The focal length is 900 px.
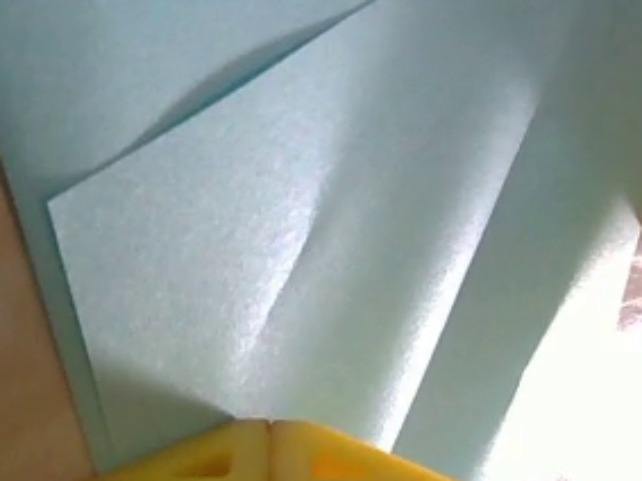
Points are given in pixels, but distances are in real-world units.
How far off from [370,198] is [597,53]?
5.2cm

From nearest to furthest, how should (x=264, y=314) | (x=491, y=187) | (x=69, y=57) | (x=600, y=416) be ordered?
(x=69, y=57)
(x=264, y=314)
(x=491, y=187)
(x=600, y=416)

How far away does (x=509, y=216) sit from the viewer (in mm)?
126

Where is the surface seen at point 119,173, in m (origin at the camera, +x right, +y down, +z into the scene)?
(-0.016, -0.005, 0.069)

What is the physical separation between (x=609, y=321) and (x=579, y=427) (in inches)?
1.00

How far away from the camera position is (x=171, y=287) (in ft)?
0.257

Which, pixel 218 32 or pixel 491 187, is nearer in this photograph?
pixel 218 32

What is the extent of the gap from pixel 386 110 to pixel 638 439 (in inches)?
6.62

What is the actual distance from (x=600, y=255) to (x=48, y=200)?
0.119 m

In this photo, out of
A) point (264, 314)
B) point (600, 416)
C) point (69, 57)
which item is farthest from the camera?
point (600, 416)

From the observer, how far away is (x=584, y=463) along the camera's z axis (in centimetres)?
20.3

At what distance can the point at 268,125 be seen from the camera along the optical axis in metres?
0.080

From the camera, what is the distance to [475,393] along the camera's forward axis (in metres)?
0.137

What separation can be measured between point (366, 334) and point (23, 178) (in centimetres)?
5.4

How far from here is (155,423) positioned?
83mm

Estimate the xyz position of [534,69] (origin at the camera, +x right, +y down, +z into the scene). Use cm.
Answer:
(2.8, -2.2, 11.6)

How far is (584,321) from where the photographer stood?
16.6 cm

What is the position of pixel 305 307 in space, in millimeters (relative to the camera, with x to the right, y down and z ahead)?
(-2, 7, 94)

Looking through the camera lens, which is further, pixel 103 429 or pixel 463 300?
pixel 463 300

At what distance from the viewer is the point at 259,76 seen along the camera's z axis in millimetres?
77

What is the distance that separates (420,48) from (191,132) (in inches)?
1.29

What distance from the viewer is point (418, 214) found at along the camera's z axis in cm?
10.6
